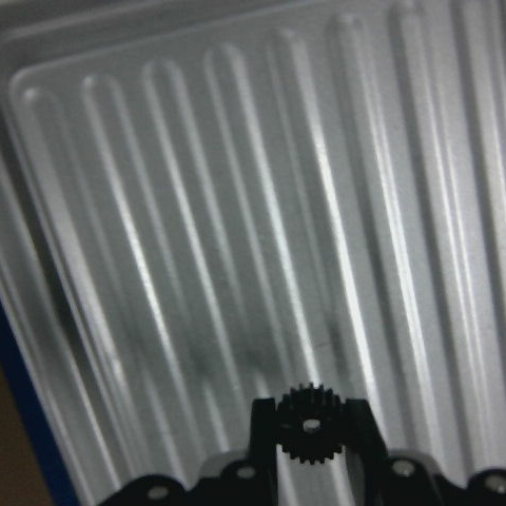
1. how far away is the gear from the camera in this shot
~5.8 inches.
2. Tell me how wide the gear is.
~0.7 inches.
